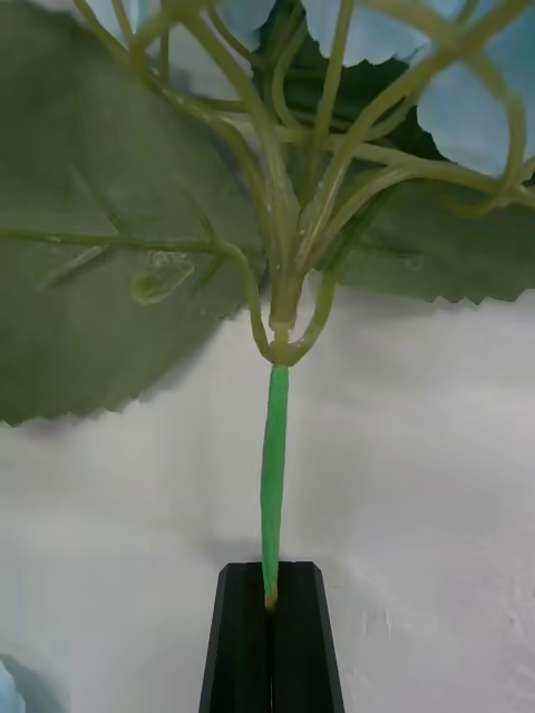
Between the spot at pixel column 249, row 159 and the spot at pixel column 138, row 499, the greater distance from the camera belongs to the spot at pixel column 138, row 499.
Between the spot at pixel column 254, row 64 and the spot at pixel column 254, row 563, the greater distance from the camera belongs to the spot at pixel column 254, row 563.
Between the spot at pixel column 65, row 52 and the spot at pixel column 169, row 682, the greater distance from the camera belongs to the spot at pixel column 169, row 682.
The z-distance from the camera to the spot at pixel column 405, row 479 is 103 mm.
From the spot at pixel column 65, row 52 to the spot at pixel column 254, row 64 it is 41 mm.
The spot at pixel column 254, row 563 and the spot at pixel column 169, row 682 sit about 46 mm from each other.
